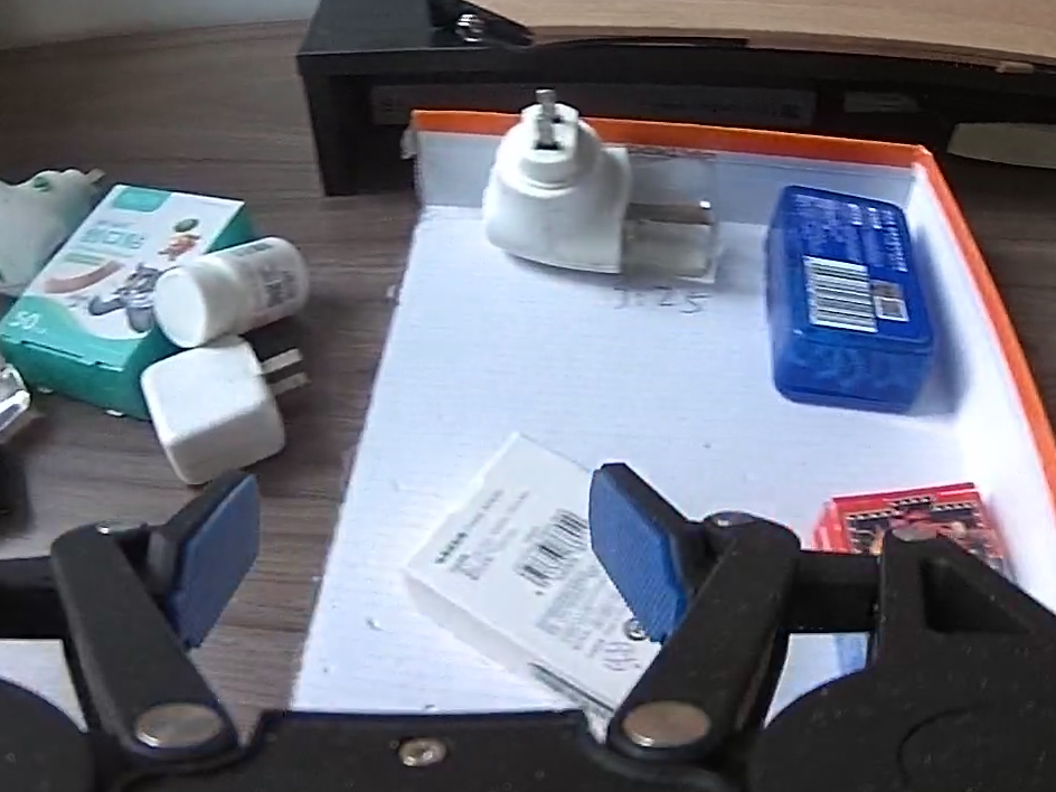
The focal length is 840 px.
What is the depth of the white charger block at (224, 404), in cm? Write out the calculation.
True size: about 4.1 cm
Endpoints: (156, 431), (269, 387)
Size in the image = sqrt((269 - 156)^2 + (431 - 387)^2) = 121 px
Distance from the camera = focal length * true size / size in the image = 840 * 4.1 / 121 = 28.5 cm
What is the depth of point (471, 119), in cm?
34.2
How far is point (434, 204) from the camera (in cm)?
37.5
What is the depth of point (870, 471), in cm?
25.4
